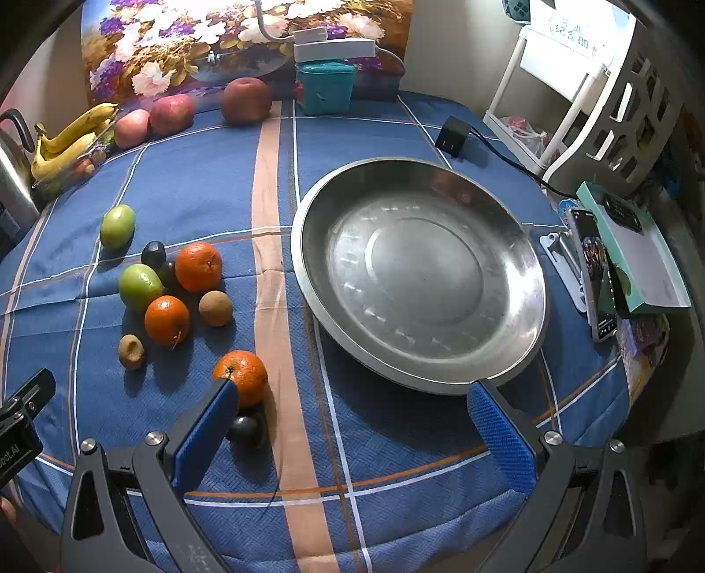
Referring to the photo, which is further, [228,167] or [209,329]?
[228,167]

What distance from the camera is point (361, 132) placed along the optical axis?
321 mm

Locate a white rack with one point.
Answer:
(617, 101)

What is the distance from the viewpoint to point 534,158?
1.271 feet

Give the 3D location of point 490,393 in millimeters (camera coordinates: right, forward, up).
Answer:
(53, 90, -34)

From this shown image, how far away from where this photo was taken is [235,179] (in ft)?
0.823

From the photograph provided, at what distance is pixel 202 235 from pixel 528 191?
17.37 inches

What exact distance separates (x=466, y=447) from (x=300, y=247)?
19.1 centimetres

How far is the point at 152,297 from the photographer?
0.529 feet

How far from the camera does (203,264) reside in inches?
6.93

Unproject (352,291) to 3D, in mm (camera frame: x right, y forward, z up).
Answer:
(1, 214, 9)

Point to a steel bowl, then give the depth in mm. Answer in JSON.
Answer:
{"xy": [418, 268], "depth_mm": 233}

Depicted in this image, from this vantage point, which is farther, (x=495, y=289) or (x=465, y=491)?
(x=495, y=289)

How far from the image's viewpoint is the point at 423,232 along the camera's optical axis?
0.253 m

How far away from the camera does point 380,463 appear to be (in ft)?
0.522

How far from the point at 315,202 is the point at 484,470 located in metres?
0.254

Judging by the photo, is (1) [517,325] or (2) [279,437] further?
(1) [517,325]

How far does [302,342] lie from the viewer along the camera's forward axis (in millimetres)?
191

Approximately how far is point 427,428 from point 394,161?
0.246 metres

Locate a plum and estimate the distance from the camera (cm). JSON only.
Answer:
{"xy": [245, 431], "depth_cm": 14.2}
